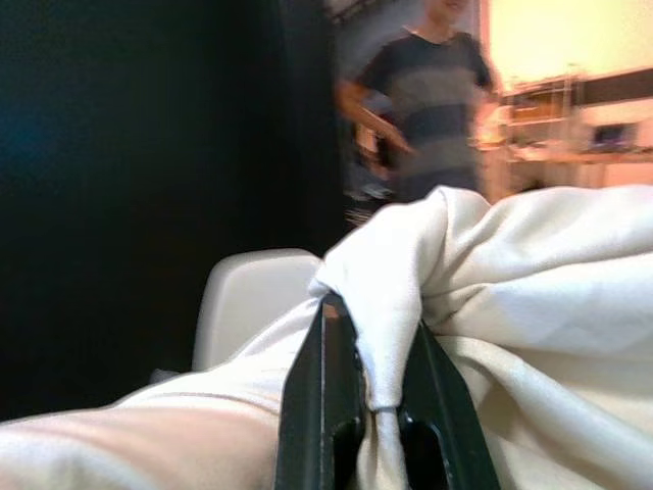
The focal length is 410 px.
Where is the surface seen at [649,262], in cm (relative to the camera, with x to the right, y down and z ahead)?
(6.2, 0.5, 7.9)

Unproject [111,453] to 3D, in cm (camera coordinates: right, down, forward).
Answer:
(-3.5, 3.7, 6.9)

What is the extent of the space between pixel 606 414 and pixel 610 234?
36mm

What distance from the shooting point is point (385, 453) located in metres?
0.069

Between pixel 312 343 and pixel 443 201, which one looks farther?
pixel 443 201

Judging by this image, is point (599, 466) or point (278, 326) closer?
point (599, 466)

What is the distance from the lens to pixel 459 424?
6.5cm

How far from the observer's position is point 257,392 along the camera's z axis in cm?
8.9

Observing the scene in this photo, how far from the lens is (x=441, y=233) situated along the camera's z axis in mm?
97

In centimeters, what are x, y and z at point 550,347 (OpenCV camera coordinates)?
(4.9, 2.4, 9.0)

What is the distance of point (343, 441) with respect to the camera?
0.066 m

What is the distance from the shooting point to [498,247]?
3.72 inches

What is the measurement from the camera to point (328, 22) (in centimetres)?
92.0

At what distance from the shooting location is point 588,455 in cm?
8.0

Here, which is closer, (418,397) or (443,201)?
(418,397)

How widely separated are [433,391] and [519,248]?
4.4 centimetres

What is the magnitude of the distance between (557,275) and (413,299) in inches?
1.32

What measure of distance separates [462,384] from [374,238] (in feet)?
0.139

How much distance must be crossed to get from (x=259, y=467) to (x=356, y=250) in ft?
0.174

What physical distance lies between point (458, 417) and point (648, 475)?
0.049 m

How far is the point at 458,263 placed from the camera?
0.317 feet
